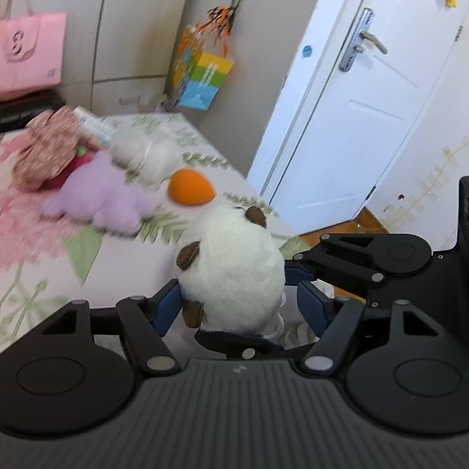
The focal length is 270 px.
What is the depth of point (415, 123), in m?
1.09
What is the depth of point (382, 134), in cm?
102.0
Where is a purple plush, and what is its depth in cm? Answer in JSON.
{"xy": [95, 192], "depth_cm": 23.0}
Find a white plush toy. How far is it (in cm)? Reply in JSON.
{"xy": [229, 259], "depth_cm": 14.5}
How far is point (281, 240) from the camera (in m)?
0.31
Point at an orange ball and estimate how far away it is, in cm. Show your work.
Location: (189, 188)
Endpoints: (169, 182), (215, 193)
Apparent span = √((215 - 169)² + (193 - 182)²) = 47 px
Actual span ≈ 5.4 cm
Depth = focal length · actual span / apparent span = 270 · 5.4 / 47 = 31.0 cm
